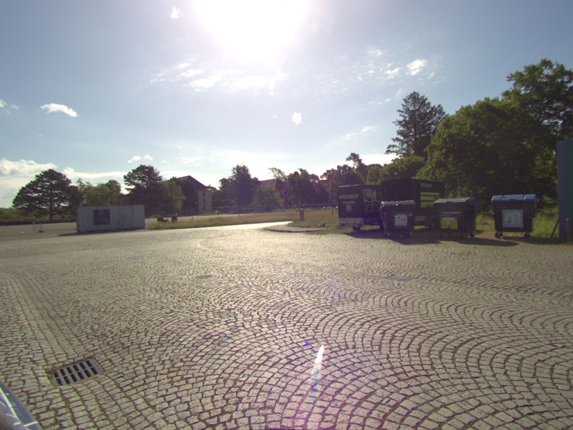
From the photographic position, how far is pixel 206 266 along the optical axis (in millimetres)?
8948

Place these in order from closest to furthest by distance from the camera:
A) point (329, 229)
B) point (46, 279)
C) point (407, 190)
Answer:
point (46, 279) < point (407, 190) < point (329, 229)

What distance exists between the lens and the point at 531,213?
38.6 feet

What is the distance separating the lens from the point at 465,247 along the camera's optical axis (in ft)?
33.2

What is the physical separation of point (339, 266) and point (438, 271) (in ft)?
7.45

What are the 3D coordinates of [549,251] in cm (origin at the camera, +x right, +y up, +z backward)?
(636, -85, -868)

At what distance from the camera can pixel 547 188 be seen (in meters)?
32.1

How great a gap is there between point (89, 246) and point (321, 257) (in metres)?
13.0

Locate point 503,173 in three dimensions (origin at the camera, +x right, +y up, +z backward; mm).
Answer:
(17593, 3261, -29029)

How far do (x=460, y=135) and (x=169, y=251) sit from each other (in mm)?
28120

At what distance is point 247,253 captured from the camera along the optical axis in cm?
1211

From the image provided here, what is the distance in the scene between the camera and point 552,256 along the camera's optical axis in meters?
8.10

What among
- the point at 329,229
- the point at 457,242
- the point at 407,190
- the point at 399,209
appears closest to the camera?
the point at 457,242

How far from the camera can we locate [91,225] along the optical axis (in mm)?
35221

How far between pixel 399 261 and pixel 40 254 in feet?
44.9

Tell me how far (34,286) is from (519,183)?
33550 millimetres

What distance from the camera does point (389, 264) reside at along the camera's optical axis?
8.48 metres

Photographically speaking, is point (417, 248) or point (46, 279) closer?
point (46, 279)

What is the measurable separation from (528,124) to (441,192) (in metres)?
18.6

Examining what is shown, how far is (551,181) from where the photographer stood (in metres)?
32.1

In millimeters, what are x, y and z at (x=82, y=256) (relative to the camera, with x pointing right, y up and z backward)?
(-7510, -1468, -13162)

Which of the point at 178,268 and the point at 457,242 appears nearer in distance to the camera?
the point at 178,268

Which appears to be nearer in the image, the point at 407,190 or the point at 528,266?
the point at 528,266
